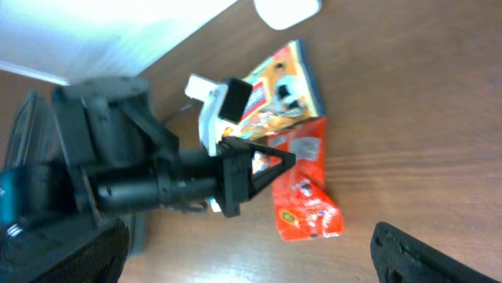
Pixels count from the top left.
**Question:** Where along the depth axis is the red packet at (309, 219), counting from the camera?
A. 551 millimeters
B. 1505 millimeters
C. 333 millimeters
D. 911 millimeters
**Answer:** C

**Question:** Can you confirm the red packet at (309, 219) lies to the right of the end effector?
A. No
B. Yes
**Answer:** B

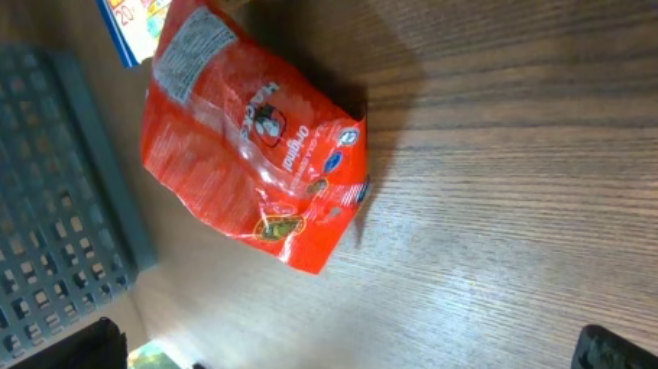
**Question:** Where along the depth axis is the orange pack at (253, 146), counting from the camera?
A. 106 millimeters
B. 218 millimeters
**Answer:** B

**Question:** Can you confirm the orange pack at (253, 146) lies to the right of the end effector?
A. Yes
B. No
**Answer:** B

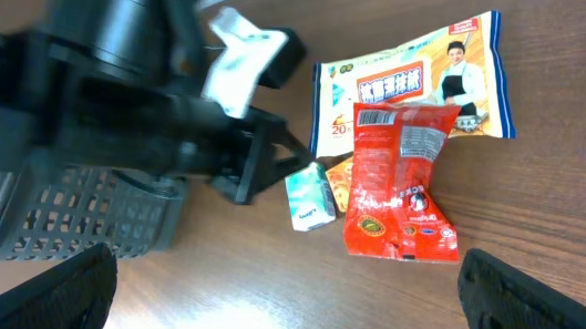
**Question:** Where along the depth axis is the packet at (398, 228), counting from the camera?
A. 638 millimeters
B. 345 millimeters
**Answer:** B

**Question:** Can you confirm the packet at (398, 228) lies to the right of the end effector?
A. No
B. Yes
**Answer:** B

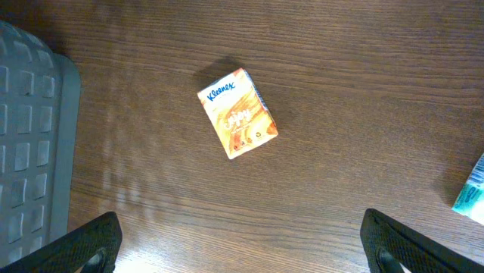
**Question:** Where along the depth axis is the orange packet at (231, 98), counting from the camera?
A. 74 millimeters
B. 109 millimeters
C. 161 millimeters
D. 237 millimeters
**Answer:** D

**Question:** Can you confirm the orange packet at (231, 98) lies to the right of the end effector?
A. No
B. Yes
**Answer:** A

